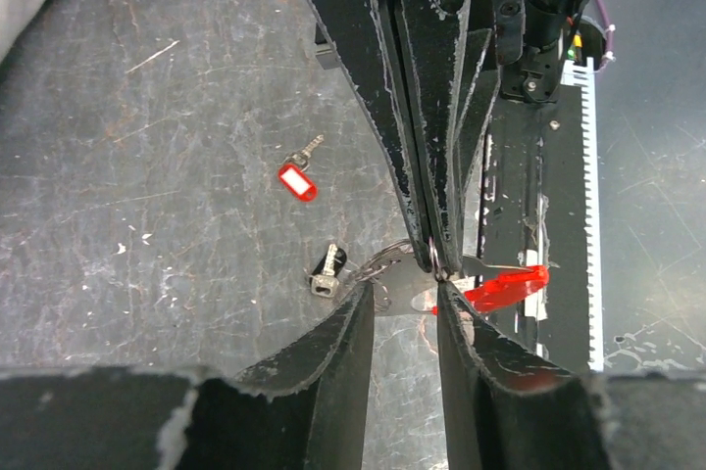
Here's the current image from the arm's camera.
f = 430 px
Lateral shift needed to align the end effector with the red tag at (293, 178)? left: 4.6 in
Give me the depth of the red tag at (293, 178). 17.5 in
